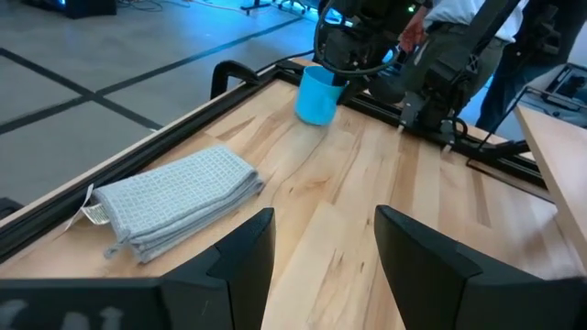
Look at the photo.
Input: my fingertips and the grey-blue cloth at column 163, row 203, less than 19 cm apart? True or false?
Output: False.
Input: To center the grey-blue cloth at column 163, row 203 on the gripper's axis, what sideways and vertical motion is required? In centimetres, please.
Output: Left 16.1 cm / down 9.5 cm.
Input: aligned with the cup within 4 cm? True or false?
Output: True.
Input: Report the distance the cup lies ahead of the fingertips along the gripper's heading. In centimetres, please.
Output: 44.4 cm.
